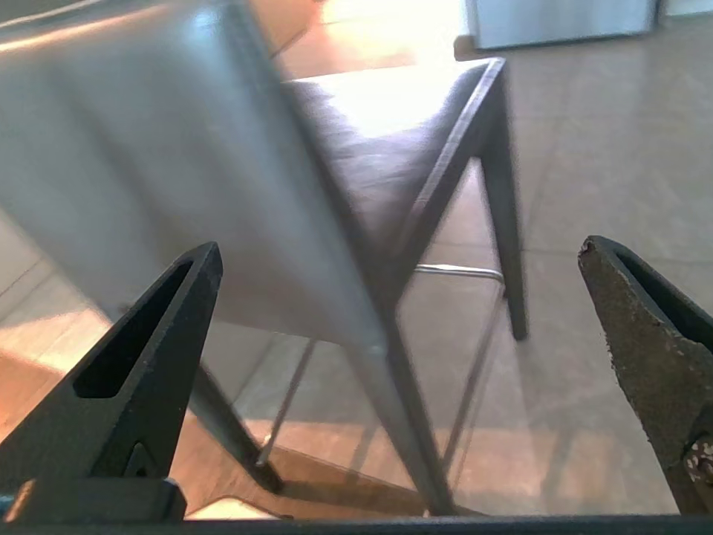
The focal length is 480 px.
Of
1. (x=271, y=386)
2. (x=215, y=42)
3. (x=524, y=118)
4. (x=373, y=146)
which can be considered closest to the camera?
(x=215, y=42)

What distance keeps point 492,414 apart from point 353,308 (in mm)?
614

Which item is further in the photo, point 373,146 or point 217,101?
point 373,146

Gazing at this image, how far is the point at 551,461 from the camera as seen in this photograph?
746 millimetres

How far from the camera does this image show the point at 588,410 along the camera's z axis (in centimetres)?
78.5

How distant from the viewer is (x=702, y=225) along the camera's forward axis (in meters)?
0.979

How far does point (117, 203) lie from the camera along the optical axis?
310 millimetres

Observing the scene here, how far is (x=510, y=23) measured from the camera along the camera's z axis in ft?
5.696

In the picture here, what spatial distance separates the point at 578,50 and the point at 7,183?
179.8 cm

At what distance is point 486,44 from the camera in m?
1.825

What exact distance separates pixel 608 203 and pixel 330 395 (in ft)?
2.545

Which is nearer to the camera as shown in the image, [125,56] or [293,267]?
[125,56]

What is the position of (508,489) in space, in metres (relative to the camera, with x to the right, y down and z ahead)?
(0.237, 0.347, 0.737)

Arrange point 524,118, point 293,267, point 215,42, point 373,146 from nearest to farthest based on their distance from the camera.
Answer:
point 215,42, point 293,267, point 373,146, point 524,118

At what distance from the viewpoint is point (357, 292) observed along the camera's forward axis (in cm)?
31.1

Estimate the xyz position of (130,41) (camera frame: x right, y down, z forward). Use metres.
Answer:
(-0.096, -0.096, 0.204)

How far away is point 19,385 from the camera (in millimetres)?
1270

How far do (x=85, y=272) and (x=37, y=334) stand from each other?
123.2 centimetres

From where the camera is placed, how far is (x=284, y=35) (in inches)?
104.27

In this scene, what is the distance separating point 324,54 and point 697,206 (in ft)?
6.152

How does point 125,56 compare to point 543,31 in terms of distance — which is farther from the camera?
point 543,31

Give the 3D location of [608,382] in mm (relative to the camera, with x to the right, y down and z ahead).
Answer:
(434, 198, 810)

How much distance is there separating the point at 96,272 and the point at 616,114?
1395 mm
